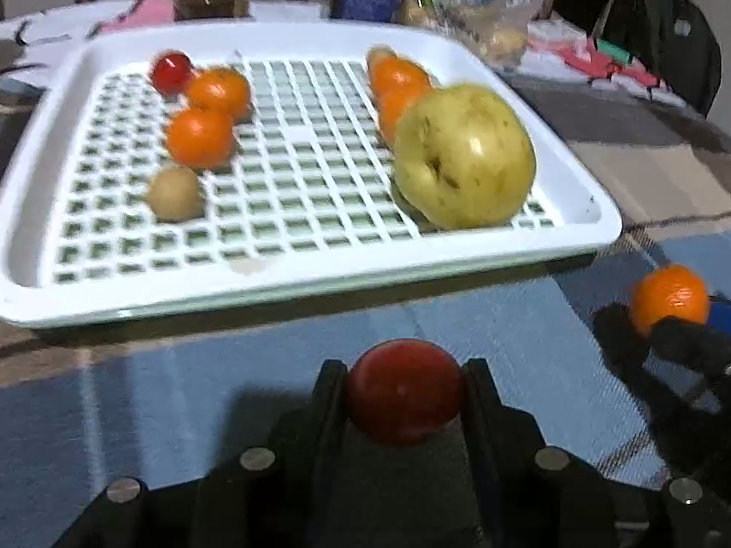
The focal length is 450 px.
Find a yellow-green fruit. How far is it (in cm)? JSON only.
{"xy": [464, 155], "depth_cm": 18.2}
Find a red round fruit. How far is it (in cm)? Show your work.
Position in the image: (407, 385)
Edge pixels: (404, 339), (404, 445)
Size in pixels = 445 - 339 = 106 px
Actual size ≈ 2.7 cm
Distance = focal length · actual size / size in pixels = 450 · 2.7 / 106 = 11.5 cm
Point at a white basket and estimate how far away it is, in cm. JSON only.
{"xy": [304, 216], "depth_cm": 21.3}
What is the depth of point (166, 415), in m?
0.144
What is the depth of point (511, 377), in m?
0.192
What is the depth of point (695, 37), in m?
0.708
